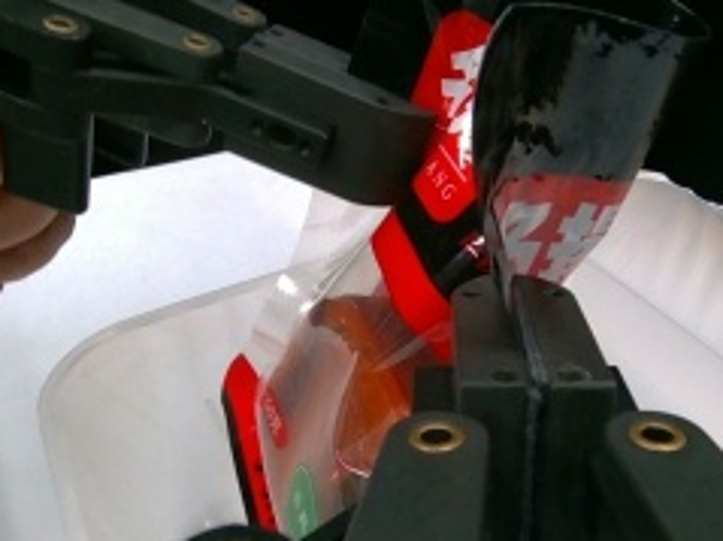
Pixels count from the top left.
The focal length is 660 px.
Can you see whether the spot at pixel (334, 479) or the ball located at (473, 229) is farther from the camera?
no ball in this image
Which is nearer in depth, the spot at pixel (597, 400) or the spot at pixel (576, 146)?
the spot at pixel (597, 400)
